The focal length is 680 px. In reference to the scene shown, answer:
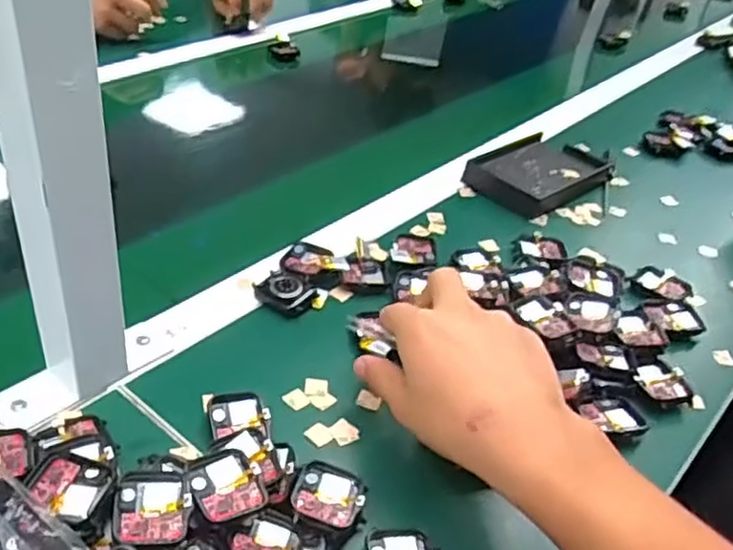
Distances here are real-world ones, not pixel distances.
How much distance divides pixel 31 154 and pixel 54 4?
69 mm

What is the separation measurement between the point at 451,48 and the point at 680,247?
1.259 metres

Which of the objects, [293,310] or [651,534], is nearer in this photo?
[651,534]

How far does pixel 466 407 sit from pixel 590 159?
520 mm

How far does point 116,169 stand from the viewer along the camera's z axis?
86.08 inches

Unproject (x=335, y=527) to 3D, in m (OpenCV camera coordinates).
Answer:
(-0.017, 0.135, 0.351)

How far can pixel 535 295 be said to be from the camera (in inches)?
21.04

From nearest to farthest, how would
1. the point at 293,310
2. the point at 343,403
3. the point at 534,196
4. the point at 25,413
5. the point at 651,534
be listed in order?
the point at 651,534
the point at 25,413
the point at 343,403
the point at 293,310
the point at 534,196

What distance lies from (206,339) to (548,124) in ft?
1.735

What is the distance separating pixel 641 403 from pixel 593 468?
7.02 inches

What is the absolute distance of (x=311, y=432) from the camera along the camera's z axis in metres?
0.428

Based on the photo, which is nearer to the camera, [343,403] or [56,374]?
[56,374]

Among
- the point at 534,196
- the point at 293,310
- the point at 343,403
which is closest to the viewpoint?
the point at 343,403

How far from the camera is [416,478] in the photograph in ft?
1.383

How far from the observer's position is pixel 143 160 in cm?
218.0

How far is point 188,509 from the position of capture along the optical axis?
1.051 ft

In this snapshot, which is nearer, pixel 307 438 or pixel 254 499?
pixel 254 499

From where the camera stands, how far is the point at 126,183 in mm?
2182

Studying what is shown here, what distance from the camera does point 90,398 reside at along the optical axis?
0.414m

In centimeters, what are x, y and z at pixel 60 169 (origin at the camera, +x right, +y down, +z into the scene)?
(-15.3, -5.2, 32.8)

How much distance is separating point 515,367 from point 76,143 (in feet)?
0.830

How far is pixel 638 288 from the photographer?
0.625 metres

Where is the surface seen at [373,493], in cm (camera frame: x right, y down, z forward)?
(0.4, 13.2, 40.2)
